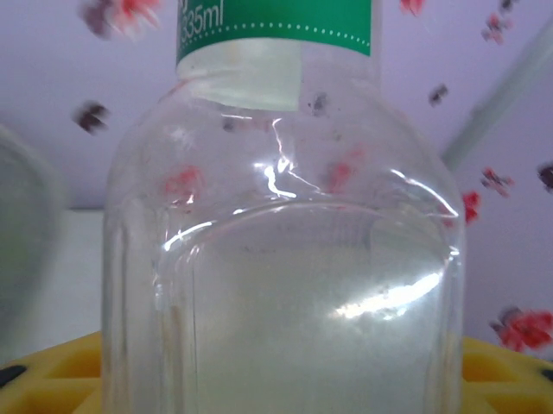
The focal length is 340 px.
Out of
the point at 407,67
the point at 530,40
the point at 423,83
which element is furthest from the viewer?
the point at 530,40

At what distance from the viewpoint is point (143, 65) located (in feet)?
1.306

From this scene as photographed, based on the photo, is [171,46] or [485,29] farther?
[485,29]

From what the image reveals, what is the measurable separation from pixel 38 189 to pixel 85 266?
0.701ft

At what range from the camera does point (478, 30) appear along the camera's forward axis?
585mm

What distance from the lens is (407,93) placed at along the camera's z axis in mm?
618

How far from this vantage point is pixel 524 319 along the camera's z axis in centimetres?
67.6

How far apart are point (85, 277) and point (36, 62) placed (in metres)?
0.237

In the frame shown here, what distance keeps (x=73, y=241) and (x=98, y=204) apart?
0.313 feet

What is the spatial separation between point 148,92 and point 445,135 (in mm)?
639

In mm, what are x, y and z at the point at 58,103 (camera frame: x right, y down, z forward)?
(-250, -119, 385)

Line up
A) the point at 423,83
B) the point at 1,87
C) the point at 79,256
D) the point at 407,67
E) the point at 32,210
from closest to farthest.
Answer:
the point at 32,210, the point at 1,87, the point at 79,256, the point at 407,67, the point at 423,83

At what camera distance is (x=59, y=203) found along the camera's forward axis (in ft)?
1.539

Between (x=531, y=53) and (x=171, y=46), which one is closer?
(x=171, y=46)

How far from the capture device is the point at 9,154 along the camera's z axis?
0.741 feet

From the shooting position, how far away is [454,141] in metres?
0.786

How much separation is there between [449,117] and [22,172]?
29.63 inches

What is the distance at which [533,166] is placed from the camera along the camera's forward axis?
2.227 ft

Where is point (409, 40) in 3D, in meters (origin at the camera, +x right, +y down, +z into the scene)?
(0.214, -0.267, 0.539)

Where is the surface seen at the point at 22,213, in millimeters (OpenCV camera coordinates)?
(-166, 4, 220)

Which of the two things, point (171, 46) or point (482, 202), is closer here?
point (171, 46)

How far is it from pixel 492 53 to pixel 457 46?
107 mm

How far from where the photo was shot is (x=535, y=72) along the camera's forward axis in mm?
682
